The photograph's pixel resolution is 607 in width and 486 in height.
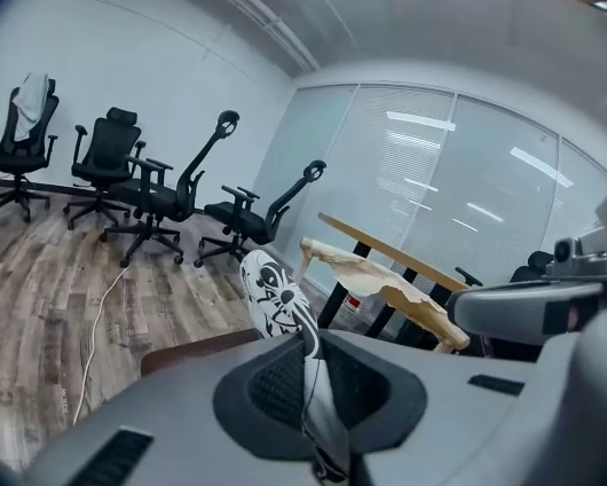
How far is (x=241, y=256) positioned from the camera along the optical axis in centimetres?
138.6

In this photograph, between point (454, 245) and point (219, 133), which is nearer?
point (219, 133)

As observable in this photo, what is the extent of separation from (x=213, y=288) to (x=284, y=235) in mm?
1164

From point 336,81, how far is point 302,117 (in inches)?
25.67

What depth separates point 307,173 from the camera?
1346 millimetres

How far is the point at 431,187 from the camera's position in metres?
1.185

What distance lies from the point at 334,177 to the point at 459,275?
4.761 ft

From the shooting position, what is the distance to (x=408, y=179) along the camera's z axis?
129.8cm

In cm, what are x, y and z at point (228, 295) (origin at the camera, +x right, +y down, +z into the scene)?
(-50.1, 34.9, 108.2)

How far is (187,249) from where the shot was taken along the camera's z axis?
4.443 ft

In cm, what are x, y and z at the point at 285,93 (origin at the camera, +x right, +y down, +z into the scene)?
(-28.8, -232.4, 218.0)

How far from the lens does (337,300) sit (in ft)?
3.010

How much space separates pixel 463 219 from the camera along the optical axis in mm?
1036

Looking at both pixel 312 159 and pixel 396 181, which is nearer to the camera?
pixel 396 181

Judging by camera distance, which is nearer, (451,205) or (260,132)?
(451,205)

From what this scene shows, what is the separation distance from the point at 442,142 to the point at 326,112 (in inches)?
53.75

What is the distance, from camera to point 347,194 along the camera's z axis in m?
1.641
